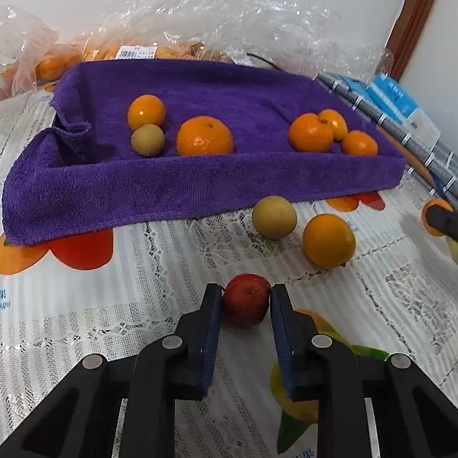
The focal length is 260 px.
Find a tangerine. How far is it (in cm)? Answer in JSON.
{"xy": [329, 243], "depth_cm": 14.5}
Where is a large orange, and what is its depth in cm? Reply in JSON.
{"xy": [203, 135], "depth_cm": 16.6}
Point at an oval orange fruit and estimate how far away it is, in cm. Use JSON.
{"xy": [357, 143], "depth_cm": 24.4}
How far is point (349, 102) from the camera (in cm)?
32.8
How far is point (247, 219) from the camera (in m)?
0.17
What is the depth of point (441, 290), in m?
0.18
